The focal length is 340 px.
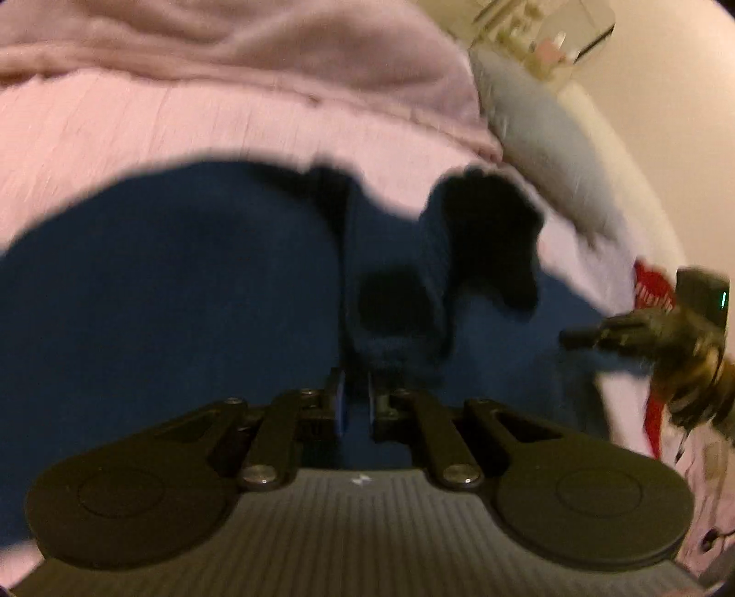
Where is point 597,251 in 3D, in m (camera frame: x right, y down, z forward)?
(0.550, -0.094, 0.649)

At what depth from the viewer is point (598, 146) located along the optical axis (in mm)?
928

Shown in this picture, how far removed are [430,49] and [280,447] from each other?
0.49 meters

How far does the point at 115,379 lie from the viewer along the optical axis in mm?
129

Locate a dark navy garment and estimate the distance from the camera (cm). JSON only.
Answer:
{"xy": [183, 285], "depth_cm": 16.7}

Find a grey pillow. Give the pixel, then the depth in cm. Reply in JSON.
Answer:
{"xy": [546, 133], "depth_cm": 49.7}

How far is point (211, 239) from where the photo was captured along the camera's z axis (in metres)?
0.18

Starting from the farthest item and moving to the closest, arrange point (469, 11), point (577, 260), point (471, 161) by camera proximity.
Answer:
point (469, 11), point (577, 260), point (471, 161)

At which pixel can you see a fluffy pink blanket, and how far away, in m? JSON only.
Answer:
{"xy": [229, 41], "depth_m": 0.234}

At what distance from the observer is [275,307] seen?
0.19 m

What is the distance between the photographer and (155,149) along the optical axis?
199mm

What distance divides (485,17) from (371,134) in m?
1.68

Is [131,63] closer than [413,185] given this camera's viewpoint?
Yes

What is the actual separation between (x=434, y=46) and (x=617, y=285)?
0.66 metres

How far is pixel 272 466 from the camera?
2.43 inches

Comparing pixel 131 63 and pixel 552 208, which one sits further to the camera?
pixel 552 208

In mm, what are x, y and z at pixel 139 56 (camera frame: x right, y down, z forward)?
(-182, -198, 193)

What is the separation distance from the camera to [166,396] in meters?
0.14

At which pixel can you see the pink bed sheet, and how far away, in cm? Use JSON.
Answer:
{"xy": [137, 133], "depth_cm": 19.4}

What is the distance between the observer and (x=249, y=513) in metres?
0.05

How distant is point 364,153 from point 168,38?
0.23 metres
